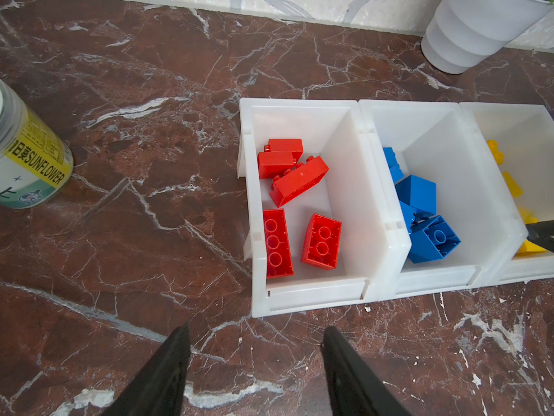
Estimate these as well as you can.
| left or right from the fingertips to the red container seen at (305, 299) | right |
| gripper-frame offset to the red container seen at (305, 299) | right 46 mm, then down 72 mm, then forward 88 mm |
